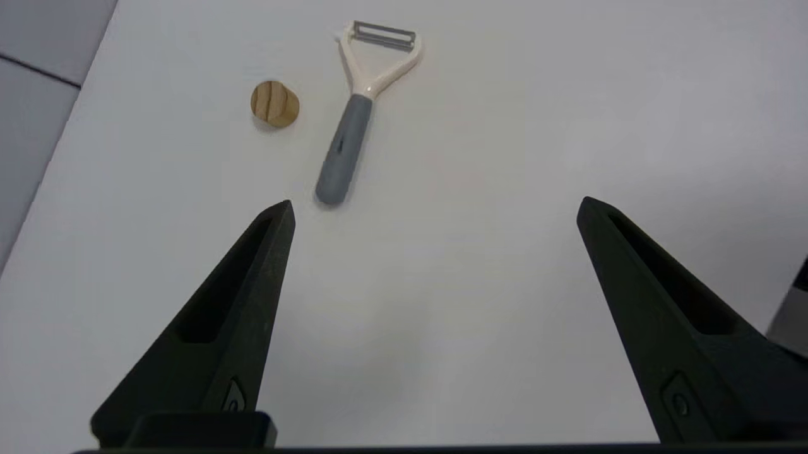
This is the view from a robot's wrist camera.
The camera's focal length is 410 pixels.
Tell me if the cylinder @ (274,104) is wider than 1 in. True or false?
True

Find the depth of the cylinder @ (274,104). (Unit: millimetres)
About 314 mm

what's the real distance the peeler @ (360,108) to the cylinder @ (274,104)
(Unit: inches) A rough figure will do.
About 3 in

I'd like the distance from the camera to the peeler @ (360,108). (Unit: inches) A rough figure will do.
About 12 in

